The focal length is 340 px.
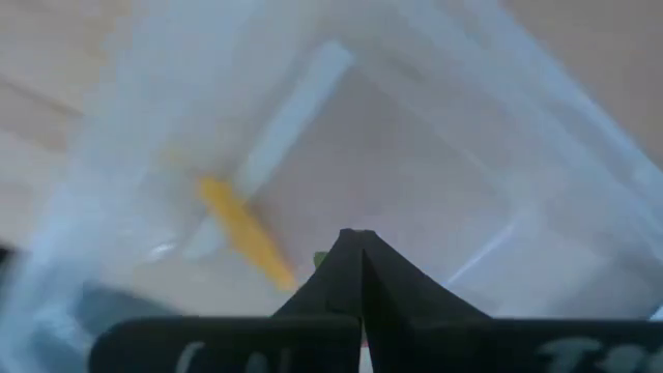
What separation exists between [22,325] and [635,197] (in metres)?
0.342

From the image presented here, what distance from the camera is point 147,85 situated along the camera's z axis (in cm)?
13.8

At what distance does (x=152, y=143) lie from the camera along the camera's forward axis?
0.491ft

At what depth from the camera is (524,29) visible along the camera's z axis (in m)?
0.121

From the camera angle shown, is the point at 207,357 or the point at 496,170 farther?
the point at 496,170

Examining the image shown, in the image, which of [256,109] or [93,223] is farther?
[93,223]

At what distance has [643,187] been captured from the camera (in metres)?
0.144

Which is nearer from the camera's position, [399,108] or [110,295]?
[399,108]

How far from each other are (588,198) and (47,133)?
24.4 cm

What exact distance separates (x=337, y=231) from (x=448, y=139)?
2.61 inches

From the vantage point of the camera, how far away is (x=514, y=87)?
130mm

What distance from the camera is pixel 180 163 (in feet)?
0.502

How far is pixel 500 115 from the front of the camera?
0.443ft

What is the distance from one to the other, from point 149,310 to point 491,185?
0.647 ft

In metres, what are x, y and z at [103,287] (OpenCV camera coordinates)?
(-0.130, 0.057, 0.191)

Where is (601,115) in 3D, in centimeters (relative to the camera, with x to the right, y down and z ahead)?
(10.7, -2.9, 13.2)

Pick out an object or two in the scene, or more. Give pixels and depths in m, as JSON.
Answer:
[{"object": "tupperware", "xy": [435, 197], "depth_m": 0.153}]

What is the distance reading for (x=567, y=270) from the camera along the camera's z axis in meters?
0.166
